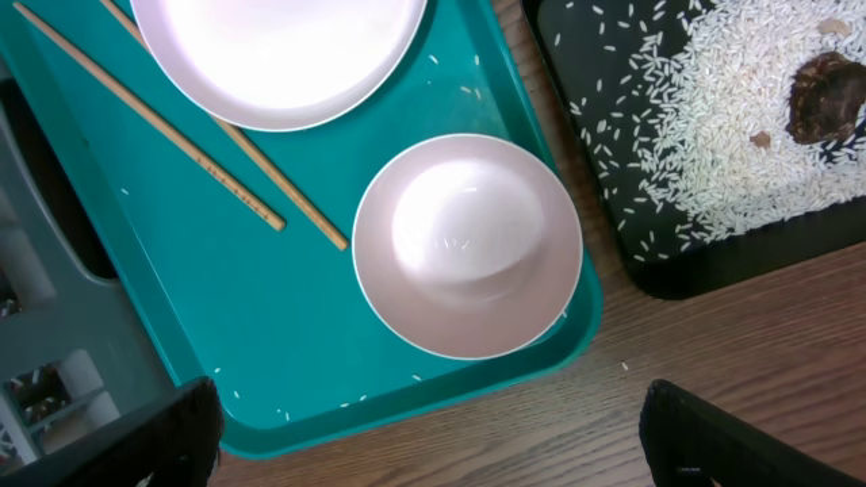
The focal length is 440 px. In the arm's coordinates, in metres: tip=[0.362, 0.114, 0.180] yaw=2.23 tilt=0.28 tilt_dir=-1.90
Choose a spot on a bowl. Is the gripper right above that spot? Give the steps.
Bowl: pixel (467, 242)
Where the gripper would land: (477, 241)
Offset right in the picture ≈ -0.006 m
Offset up in the picture ≈ -0.001 m
Picture right, in the arm's axes = (cos(yaw), sin(yaw)) = (cos(2.23), sin(2.23)) = (-0.612, 0.790)
Picture up, in the arm's axes = (-sin(yaw), cos(yaw)) = (-0.790, -0.612)
Move = offset right · picture right + offset up · picture up = -0.006 · (-0.612, 0.790) + (-0.001) · (-0.790, -0.612) = (0.004, -0.004) m
New position = tip + move = (0.362, 0.114) + (0.004, -0.004) = (0.366, 0.110) m
Distance to move = √(0.004² + (-0.004)²) = 0.006 m
Lined up (within 0.02 m)? 0.006 < 0.02, so yes
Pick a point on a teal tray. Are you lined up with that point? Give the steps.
Teal tray: pixel (245, 291)
Where the gripper would land: (477, 241)
Offset right in the picture ≈ -0.163 m
Offset up in the picture ≈ -0.043 m
Picture right, in the arm's axes = (cos(yaw), sin(yaw)) = (cos(2.23), sin(2.23)) = (-0.612, 0.790)
Picture up, in the arm's axes = (-sin(yaw), cos(yaw)) = (-0.790, -0.612)
Move = offset right · picture right + offset up · picture up = -0.163 · (-0.612, 0.790) + (-0.043) · (-0.790, -0.612) = (0.134, -0.102) m
New position = tip + move = (0.362, 0.114) + (0.134, -0.102) = (0.496, 0.012) m
Distance to move = √(0.134² + (-0.102)²) = 0.168 m
Lined up (within 0.02 m)? 0.168 ≥ 0.02, so no
